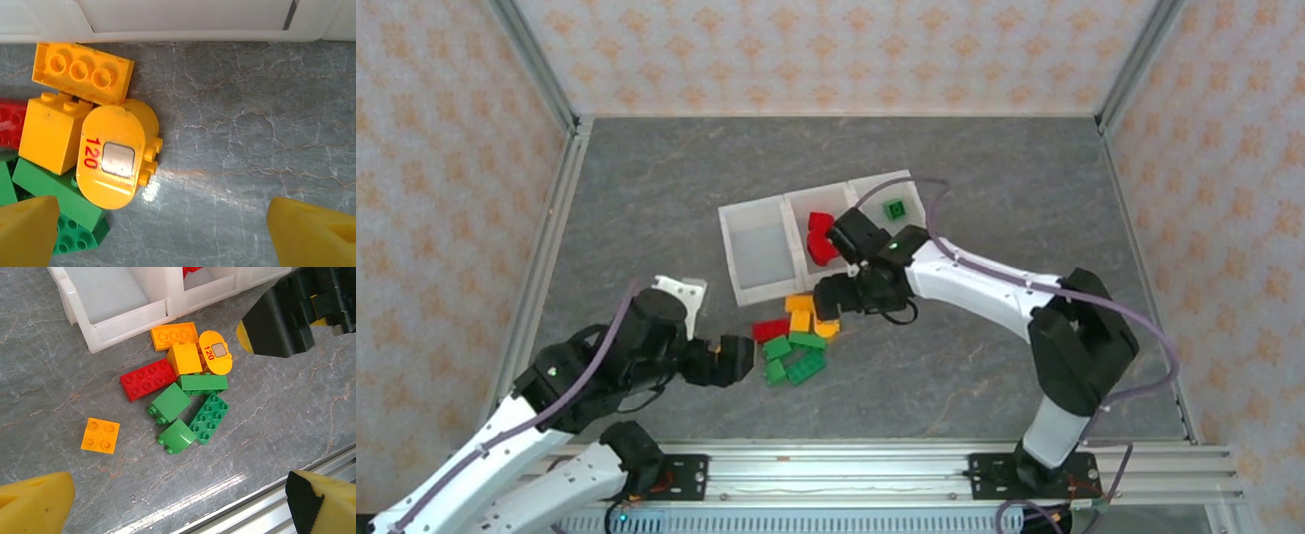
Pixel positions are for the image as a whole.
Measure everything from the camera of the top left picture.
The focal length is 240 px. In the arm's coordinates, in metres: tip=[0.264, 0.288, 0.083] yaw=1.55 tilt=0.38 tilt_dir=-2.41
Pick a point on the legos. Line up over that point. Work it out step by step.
Legos: pixel (58, 133)
Spot straight below the gripper: (190, 154)
Error right in the image ≈ -0.073 m
Error up in the image ≈ 0.018 m
Image right, in the arm's axes = (cos(yaw), sin(yaw)) = (cos(1.55), sin(1.55)) = (0.021, 1.000)
Image up, in the arm's axes = (-sin(yaw), cos(yaw)) = (-1.000, 0.021)
Move = error right * image right + error up * image up = -0.073 * (0.021, 1.000) + 0.018 * (-1.000, 0.021) = (-0.020, -0.073) m
Target = tip + move = (0.264, 0.288) + (-0.020, -0.073) = (0.244, 0.215) m
Length of the move = sqrt((-0.020)^2 + (-0.073)^2) = 0.076 m
Lined up already (within 0.02 m)? 0.076 >= 0.02, so no
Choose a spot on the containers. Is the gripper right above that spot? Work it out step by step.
Containers: pixel (185, 11)
Spot straight below the gripper: (190, 154)
Error right in the image ≈ 0.003 m
Error up in the image ≈ 0.078 m
Image right, in the arm's axes = (cos(yaw), sin(yaw)) = (cos(1.55), sin(1.55)) = (0.021, 1.000)
Image up, in the arm's axes = (-sin(yaw), cos(yaw)) = (-1.000, 0.021)
Move = error right * image right + error up * image up = 0.003 * (0.021, 1.000) + 0.078 * (-1.000, 0.021) = (-0.078, 0.005) m
Target = tip + move = (0.264, 0.288) + (-0.078, 0.005) = (0.186, 0.293) m
Length of the move = sqrt((-0.078)^2 + 0.005^2) = 0.078 m
Lined up (within 0.02 m)? 0.078 >= 0.02, so no
